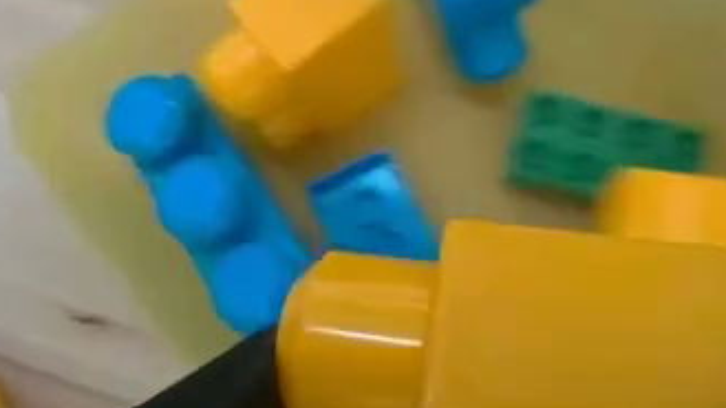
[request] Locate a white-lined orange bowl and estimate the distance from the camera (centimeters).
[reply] No white-lined orange bowl visible
[request] Could you tell me how far apart the spot at pixel (486, 104) and the spot at pixel (226, 382) really are in centimeters?
[reply] Roughly 20 centimetres
[request] Find a yellow brick and give the pixel.
[reply] (566, 367)
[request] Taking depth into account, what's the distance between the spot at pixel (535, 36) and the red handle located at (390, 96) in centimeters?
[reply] No red handle visible
